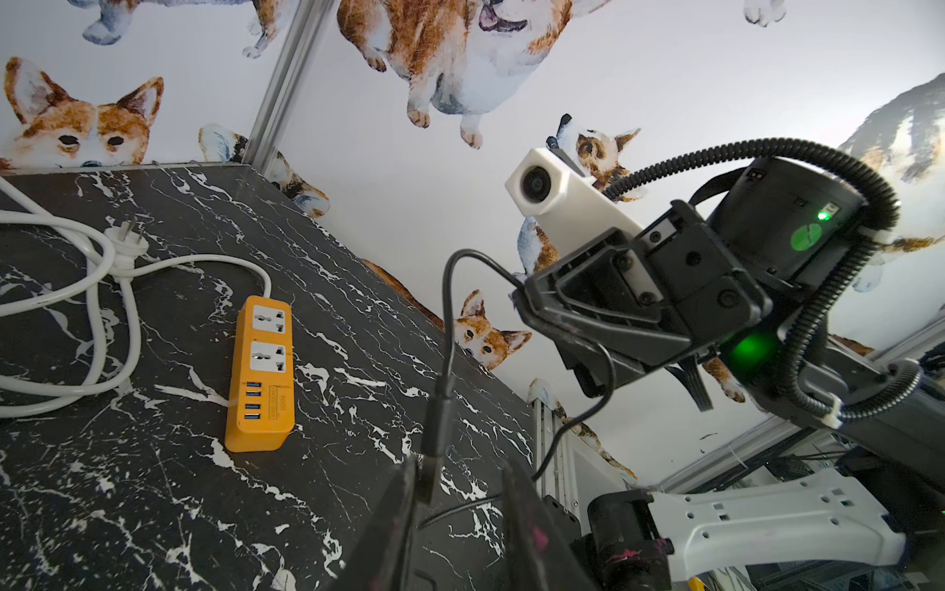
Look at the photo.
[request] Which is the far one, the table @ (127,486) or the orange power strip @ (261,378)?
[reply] The orange power strip.
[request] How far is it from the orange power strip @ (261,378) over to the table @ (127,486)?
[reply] 11.0 cm.
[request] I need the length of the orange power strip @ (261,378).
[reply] 15.9 cm.
